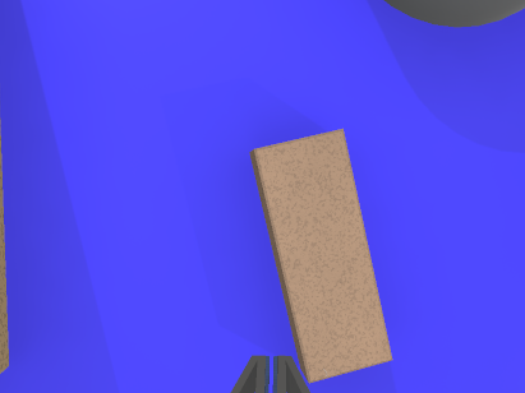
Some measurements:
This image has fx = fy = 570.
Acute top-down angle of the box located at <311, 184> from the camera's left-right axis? 77 degrees.
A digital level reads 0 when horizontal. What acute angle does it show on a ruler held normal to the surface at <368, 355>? 90 degrees.
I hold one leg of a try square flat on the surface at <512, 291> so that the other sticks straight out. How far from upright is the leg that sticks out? 0 degrees.
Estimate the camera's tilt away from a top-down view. 6 degrees.
